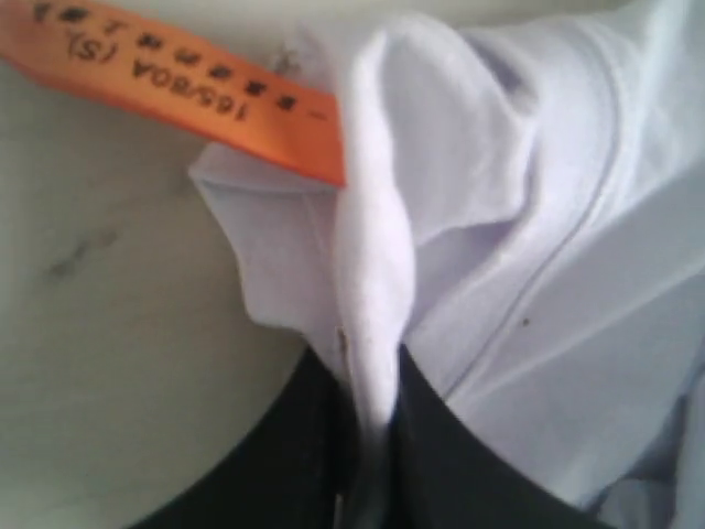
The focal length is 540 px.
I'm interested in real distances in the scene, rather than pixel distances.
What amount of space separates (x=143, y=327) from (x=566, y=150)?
0.344 ft

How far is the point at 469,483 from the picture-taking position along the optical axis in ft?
0.22

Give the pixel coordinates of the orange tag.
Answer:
[188, 83]

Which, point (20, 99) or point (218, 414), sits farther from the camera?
point (218, 414)

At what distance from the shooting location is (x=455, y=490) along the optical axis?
0.214 feet

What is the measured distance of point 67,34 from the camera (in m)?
0.08

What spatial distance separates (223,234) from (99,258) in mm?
24

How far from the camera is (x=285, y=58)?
0.352 ft

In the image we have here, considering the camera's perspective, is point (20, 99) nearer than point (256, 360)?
Yes

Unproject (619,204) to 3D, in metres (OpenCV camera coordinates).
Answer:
(0.072, -0.010, 0.146)

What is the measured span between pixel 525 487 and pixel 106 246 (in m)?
0.09

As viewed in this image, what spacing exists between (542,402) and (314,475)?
4.01 inches

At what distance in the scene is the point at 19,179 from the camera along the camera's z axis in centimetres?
9.9

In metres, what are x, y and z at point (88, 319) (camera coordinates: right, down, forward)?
(-0.053, 0.016, 0.110)

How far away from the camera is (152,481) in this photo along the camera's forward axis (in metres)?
0.12

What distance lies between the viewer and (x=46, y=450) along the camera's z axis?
11.5cm

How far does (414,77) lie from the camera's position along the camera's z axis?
11.1 centimetres

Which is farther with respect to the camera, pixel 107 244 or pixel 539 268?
pixel 539 268
